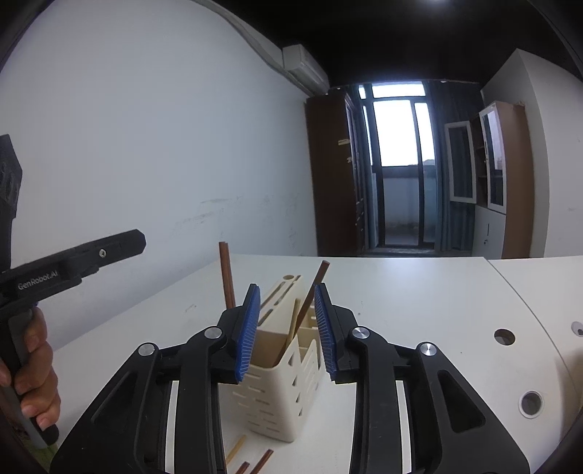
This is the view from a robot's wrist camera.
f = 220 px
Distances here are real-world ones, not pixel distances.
- Distance between point (298, 266) and point (210, 311) please
- 38.0 centimetres
- Which is closer: point (385, 194), point (470, 338)?
- point (470, 338)
- Point (210, 311) — depth?
- 57.3 centimetres
